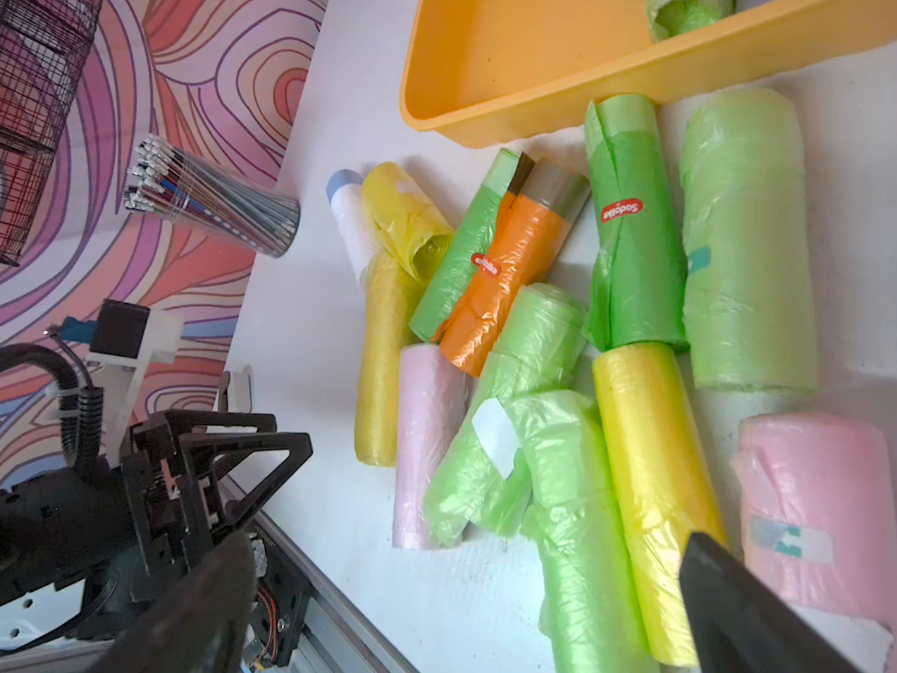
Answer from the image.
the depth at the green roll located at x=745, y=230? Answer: 22.2cm
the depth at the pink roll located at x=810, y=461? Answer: 18.6cm
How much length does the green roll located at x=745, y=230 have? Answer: 13.6cm
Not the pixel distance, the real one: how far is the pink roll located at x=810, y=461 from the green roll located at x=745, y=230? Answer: 9.6cm
